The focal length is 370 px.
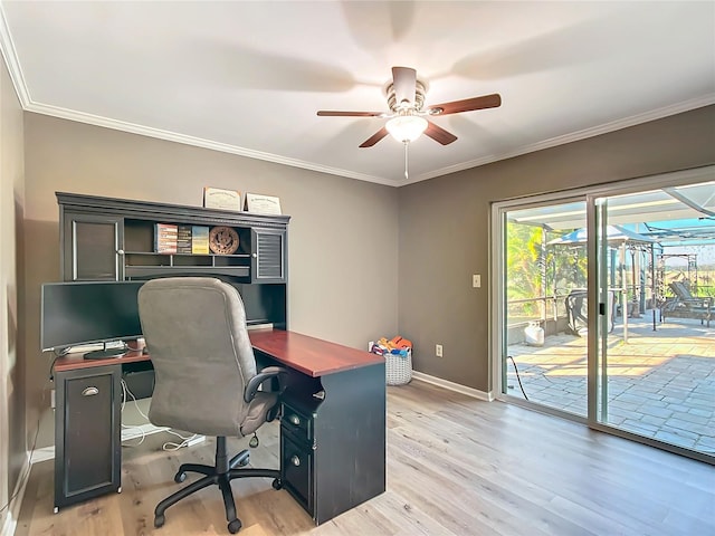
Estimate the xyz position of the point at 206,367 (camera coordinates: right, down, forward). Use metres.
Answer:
(-0.75, 0.49, 1.82)

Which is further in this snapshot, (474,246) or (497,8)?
(474,246)

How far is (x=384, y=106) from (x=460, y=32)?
82cm

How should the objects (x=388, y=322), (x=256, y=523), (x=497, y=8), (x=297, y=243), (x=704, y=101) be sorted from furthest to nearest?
(x=388, y=322)
(x=297, y=243)
(x=704, y=101)
(x=256, y=523)
(x=497, y=8)

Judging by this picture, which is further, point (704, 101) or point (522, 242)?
point (522, 242)

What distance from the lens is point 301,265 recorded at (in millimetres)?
3736

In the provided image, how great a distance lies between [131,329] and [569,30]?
10.1ft

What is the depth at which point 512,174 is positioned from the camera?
3.43 metres

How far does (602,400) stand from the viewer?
9.66 ft

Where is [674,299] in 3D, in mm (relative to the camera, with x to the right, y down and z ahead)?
(2311, 232, 2691)

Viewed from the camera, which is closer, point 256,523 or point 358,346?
point 256,523

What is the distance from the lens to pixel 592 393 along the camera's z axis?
2980 millimetres

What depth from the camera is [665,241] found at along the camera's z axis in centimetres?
272

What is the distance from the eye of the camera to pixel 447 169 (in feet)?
12.8

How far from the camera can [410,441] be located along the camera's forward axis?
277cm

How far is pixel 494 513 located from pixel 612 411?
1616 mm

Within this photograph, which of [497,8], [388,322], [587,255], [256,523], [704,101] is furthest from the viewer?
[388,322]

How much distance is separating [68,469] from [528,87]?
3.41m

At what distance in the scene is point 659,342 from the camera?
2762 millimetres

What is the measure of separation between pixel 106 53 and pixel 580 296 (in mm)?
3653

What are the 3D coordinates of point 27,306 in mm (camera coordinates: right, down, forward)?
(-2155, 252, 2408)

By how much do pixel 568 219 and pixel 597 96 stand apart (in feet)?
3.78

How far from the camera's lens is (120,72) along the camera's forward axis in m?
2.05
